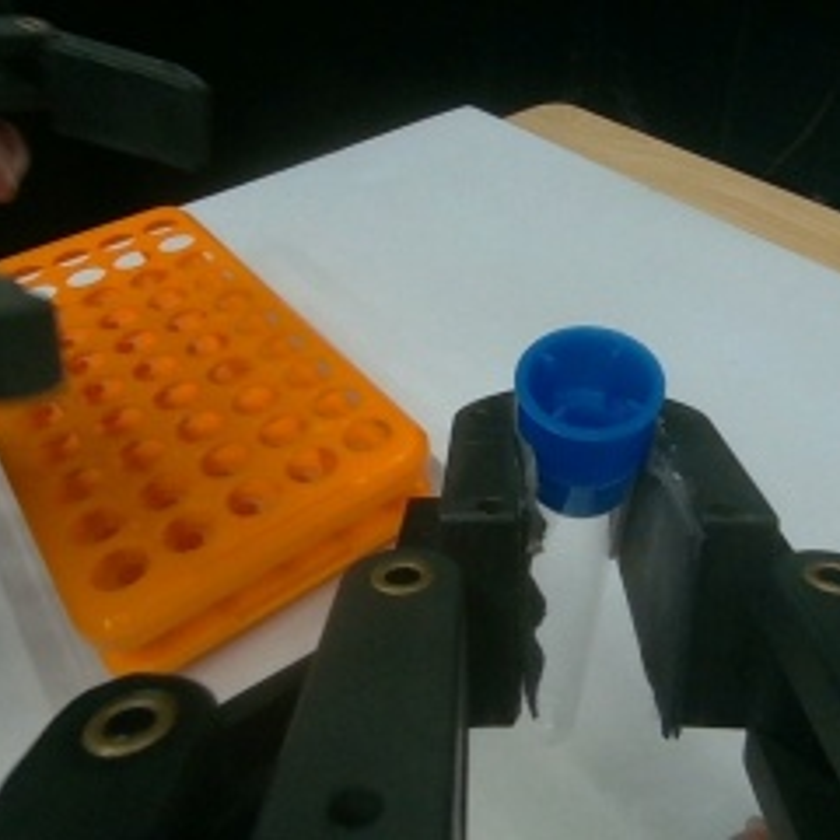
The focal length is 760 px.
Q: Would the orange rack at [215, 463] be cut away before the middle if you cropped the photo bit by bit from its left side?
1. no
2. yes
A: 2
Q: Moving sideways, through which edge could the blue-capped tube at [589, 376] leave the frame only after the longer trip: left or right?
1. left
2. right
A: 1
